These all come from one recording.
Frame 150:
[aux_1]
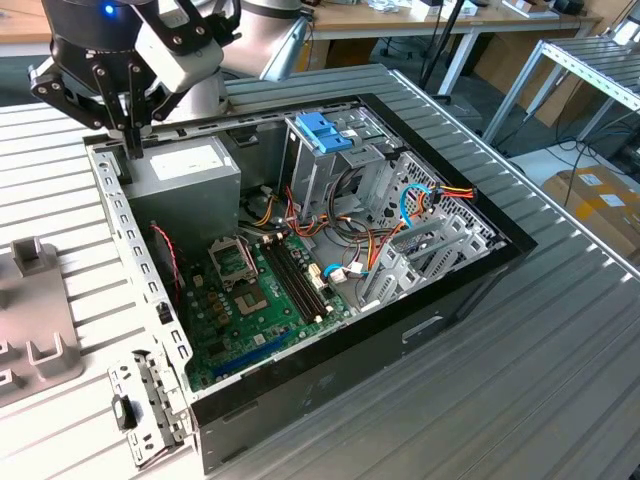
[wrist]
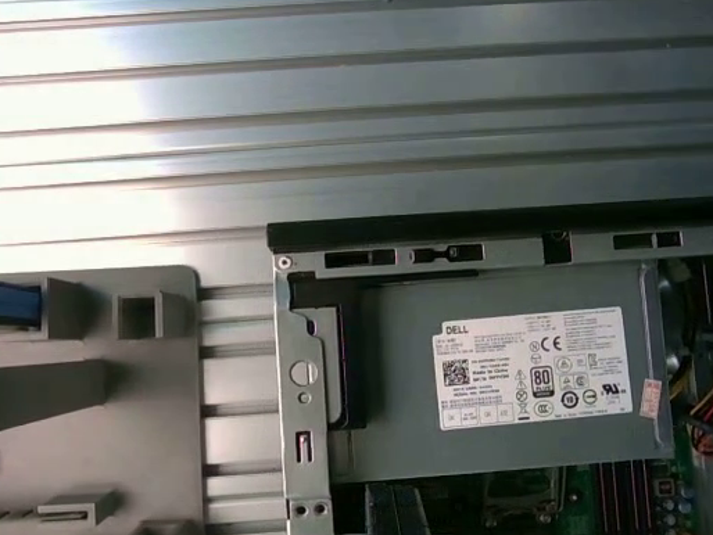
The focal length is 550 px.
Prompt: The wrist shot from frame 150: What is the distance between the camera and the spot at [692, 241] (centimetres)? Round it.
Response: The camera is 21 cm from the spot at [692, 241].

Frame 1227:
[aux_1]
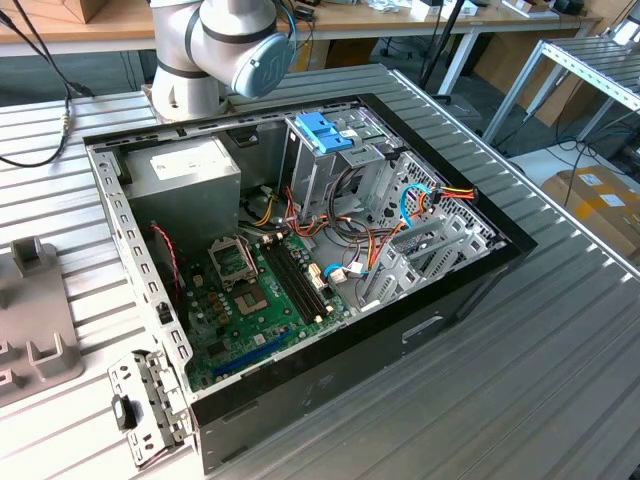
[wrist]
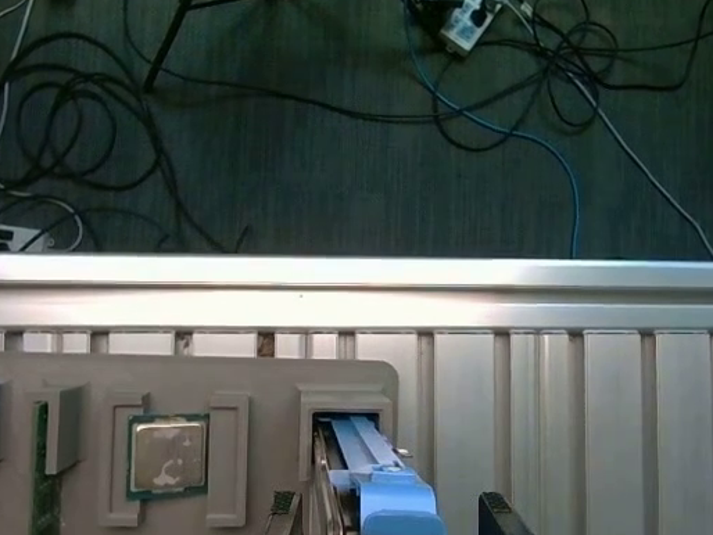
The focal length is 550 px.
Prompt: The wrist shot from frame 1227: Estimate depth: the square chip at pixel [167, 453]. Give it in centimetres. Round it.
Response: Roughly 24 cm from the viewpoint.

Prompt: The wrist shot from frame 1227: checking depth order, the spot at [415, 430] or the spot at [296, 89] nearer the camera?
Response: That would be the spot at [415, 430].

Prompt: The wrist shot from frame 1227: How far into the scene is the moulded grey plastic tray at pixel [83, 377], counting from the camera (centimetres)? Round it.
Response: Looks like 25 cm.

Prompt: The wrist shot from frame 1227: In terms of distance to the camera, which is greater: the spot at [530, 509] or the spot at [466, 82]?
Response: The spot at [466, 82] is more distant.

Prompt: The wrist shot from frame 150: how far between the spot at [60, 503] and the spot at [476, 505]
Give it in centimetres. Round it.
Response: About 26 cm.

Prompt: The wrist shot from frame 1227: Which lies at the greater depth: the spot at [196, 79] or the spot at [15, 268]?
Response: I'd go with the spot at [196, 79].

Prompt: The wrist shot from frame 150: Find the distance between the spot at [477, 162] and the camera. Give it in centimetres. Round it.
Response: Somewhere near 39 cm.

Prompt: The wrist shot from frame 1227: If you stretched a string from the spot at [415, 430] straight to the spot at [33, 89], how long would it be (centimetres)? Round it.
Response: My estimate is 116 cm.

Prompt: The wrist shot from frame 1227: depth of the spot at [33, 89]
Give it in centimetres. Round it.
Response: Around 111 cm.

